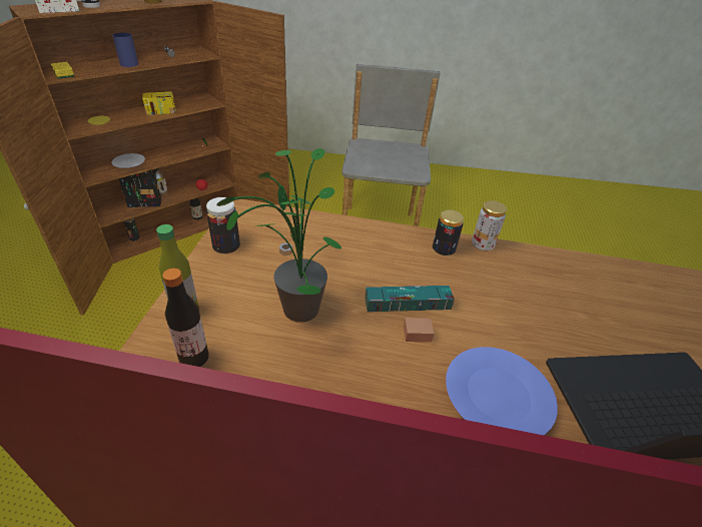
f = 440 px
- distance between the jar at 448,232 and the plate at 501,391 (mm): 436
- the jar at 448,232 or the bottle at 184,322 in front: bottle
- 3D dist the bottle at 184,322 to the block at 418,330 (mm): 481
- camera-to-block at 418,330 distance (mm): 967
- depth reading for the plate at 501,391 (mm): 891
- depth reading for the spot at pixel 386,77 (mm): 2235
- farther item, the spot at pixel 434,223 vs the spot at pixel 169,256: spot at pixel 434,223
